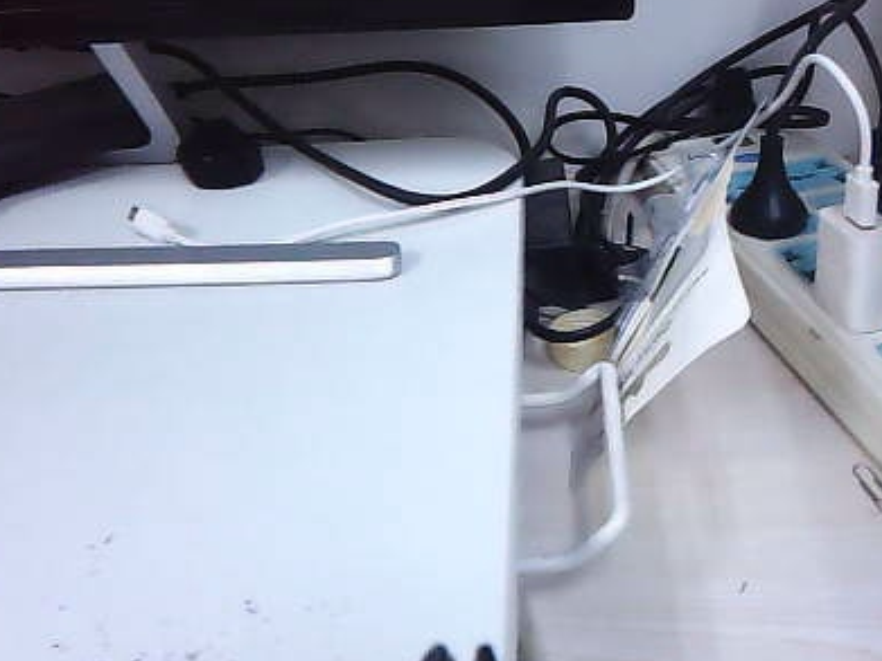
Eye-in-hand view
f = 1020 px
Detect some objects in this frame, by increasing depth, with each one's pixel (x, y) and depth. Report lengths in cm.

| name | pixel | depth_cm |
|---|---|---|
| white paper tag | [693, 298] | 34.2 |
| white usb cable | [860, 199] | 37.7 |
| tape roll | [574, 357] | 42.2 |
| white usb cable | [154, 226] | 43.1 |
| black power plug | [770, 206] | 47.2 |

